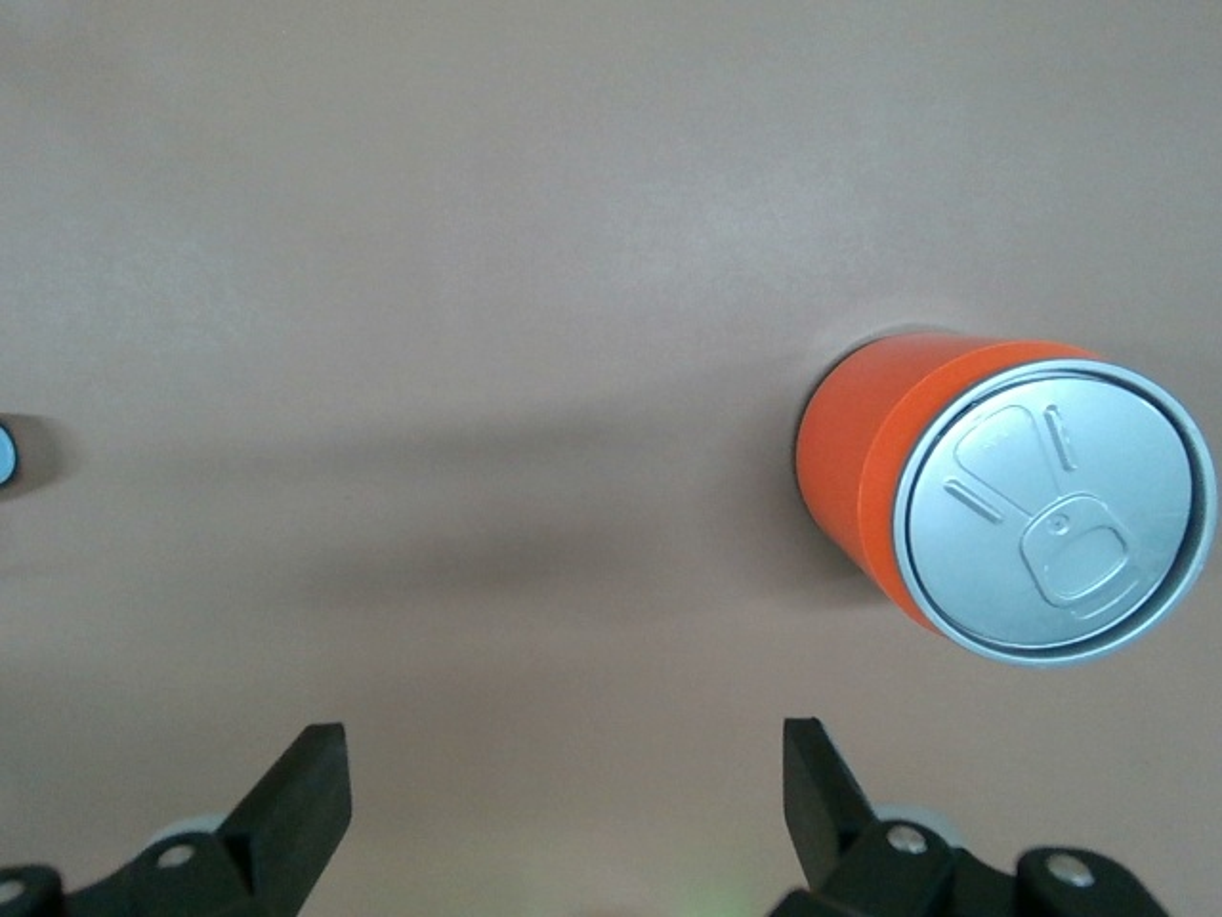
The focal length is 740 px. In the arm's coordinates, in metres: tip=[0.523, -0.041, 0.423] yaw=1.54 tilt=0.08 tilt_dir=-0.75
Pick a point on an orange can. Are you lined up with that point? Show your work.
Orange can: pixel (1020, 488)
Going straight down, the gripper lands at: (626, 440)
Gap right in the image ≈ 0.208 m
Gap up in the image ≈ 0.004 m
Image right, in the arm's axes = (cos(yaw), sin(yaw)) = (cos(1.54), sin(1.54)) = (0.031, 1.000)
Image up, in the arm's axes = (-sin(yaw), cos(yaw)) = (-1.000, 0.031)
Move = gap right × image right + gap up × image up = 0.208 × (0.031, 1.000) + 0.004 × (-1.000, 0.031) = (0.002, 0.208) m
New position = tip + move = (0.523, -0.041) + (0.002, 0.208) = (0.525, 0.167) m
Length of the move = √(0.002² + 0.208²) = 0.208 m
Lined up (within 0.02 m)? 0.208 ≥ 0.02, so no
